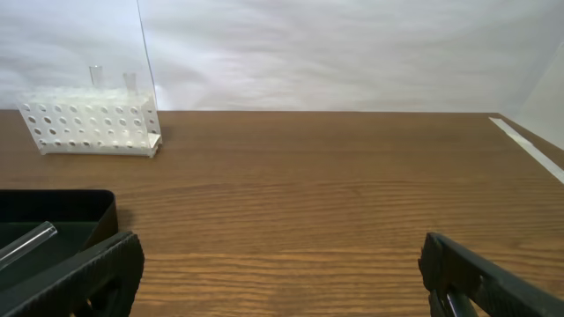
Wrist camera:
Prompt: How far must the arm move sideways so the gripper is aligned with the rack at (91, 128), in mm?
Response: About 308 mm left, I think.

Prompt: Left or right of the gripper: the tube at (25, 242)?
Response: Left, that's it.

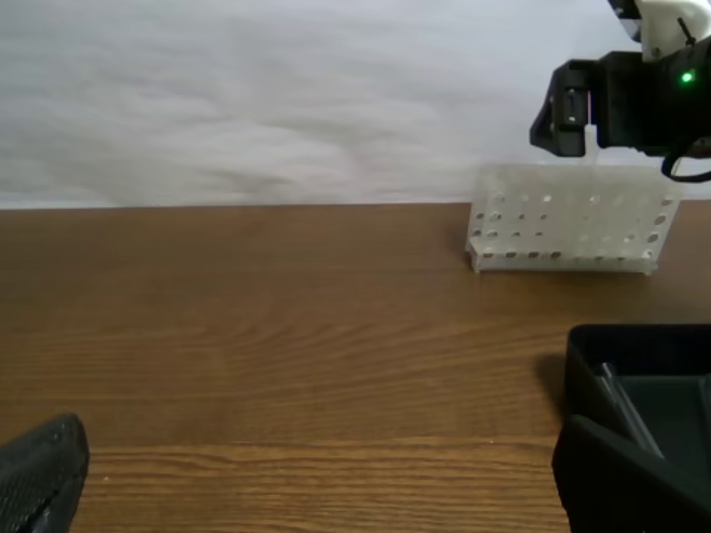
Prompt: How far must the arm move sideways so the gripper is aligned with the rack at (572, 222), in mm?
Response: About 231 mm right, I think.

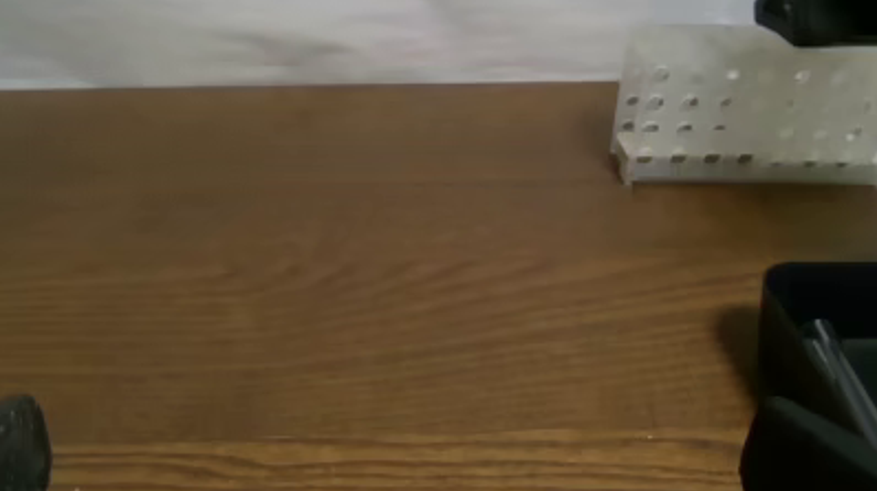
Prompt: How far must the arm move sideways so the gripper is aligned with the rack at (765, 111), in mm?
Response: About 228 mm right, I think.

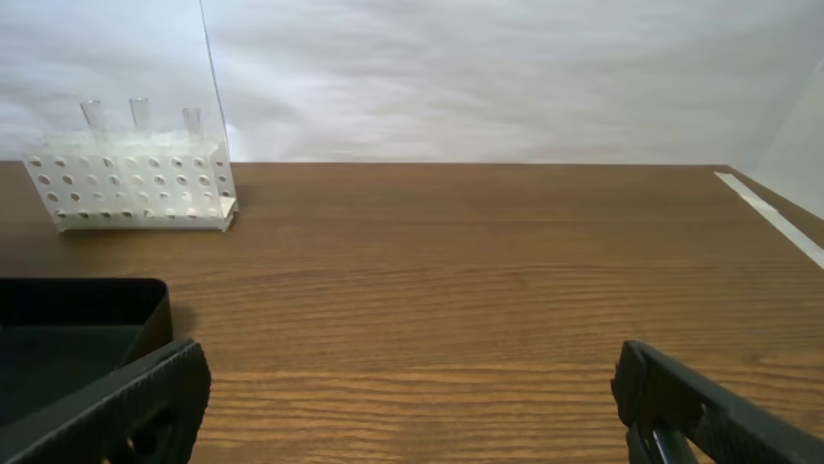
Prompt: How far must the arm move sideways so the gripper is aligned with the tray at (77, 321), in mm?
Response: About 273 mm left, I think.

